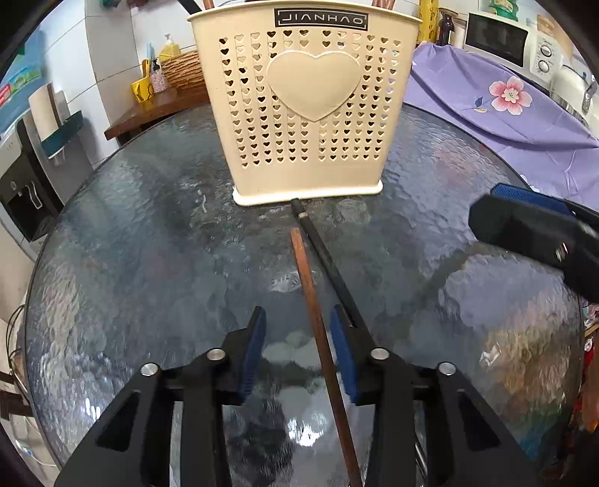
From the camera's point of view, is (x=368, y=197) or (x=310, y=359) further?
(x=368, y=197)

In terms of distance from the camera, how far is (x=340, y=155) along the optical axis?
0.522 feet

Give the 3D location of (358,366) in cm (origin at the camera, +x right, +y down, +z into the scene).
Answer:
(2.1, 4.1, 7.3)

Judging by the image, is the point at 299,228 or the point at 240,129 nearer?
the point at 240,129

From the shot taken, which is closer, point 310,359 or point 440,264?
point 310,359

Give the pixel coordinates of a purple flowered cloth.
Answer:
(504, 97)

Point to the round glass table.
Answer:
(150, 262)

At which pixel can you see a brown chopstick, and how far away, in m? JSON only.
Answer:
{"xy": [316, 321], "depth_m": 0.126}

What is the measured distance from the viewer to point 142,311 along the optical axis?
0.13 metres

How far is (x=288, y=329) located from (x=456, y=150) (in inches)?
13.93

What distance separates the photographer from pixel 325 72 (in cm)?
10.4

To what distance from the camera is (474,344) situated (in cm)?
11.0

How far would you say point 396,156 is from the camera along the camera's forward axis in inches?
9.41

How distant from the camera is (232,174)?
6.45 inches

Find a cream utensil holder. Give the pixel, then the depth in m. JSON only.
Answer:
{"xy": [304, 105], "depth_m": 0.122}

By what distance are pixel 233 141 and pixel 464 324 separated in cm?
19.9

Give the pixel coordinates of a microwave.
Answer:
[501,36]

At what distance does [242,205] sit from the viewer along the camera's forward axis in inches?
7.23

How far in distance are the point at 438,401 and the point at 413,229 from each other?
0.14m

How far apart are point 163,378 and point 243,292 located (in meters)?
0.08

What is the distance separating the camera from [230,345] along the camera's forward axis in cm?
8.4

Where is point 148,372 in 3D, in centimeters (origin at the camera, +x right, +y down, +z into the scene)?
(-5.3, 4.3, 6.0)

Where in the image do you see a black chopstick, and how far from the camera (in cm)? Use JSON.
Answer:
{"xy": [325, 262], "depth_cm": 15.0}
